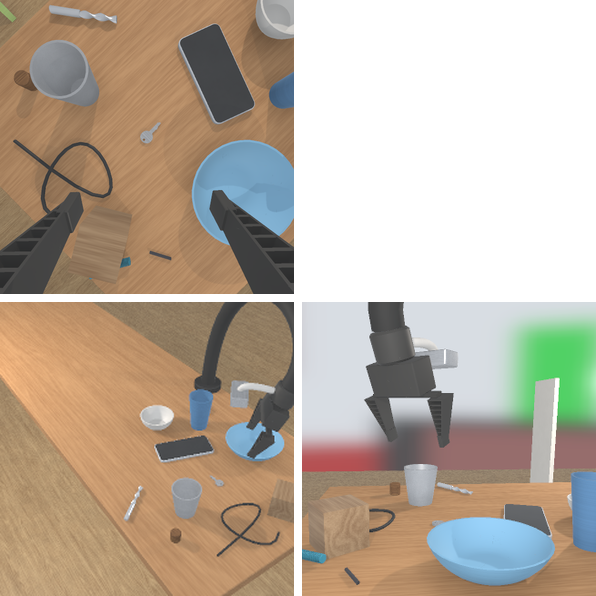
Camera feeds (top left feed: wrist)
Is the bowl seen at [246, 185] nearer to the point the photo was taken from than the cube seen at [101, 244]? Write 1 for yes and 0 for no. 0
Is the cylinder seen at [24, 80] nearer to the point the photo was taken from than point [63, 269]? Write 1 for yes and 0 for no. 1
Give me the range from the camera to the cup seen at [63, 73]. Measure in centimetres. That's 22.8 cm.
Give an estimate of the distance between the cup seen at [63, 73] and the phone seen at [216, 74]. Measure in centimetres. Approximately 23.8 cm.
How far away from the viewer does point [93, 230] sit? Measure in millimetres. 196 mm.
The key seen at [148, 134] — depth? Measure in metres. It's about 0.256 m away.
